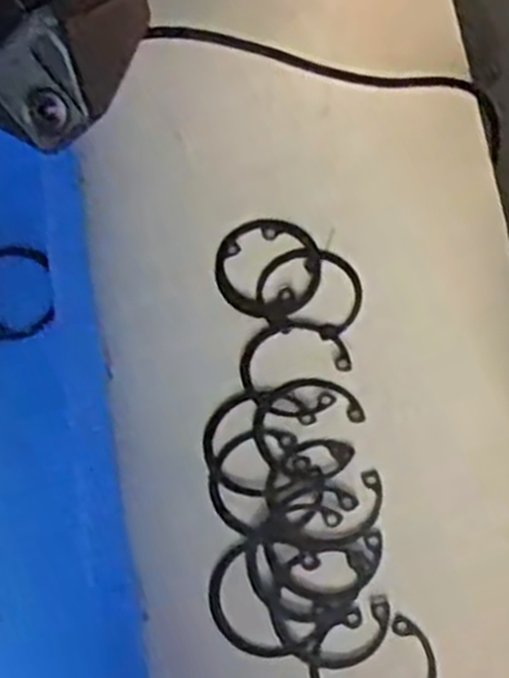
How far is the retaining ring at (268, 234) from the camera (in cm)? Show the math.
Edge pixels: (213, 270), (320, 271)
Actual size ~ 3.7 cm
Size in the image = sqrt((320 - 213)**2 + (271 - 270)**2) = 107 px
Focal length ~ 950 px
Distance = focal length * actual size / size in the image = 950 * 3.7 / 107 = 32.9 cm
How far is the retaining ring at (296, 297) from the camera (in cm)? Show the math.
Edge pixels: (261, 269), (350, 327)
Actual size ~ 3.7 cm
Size in the image = sqrt((350 - 261)**2 + (327 - 269)**2) = 106 px
Distance = focal length * actual size / size in the image = 950 * 3.7 / 106 = 33.2 cm
